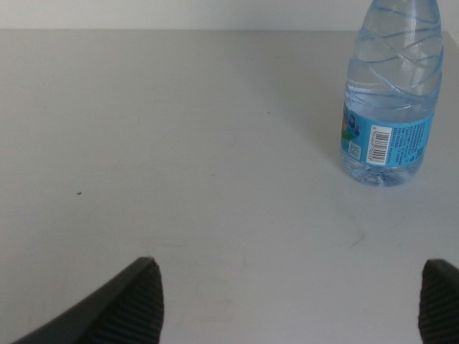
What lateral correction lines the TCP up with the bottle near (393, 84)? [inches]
right 2.9 in
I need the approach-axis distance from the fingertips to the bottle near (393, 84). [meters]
0.193 m
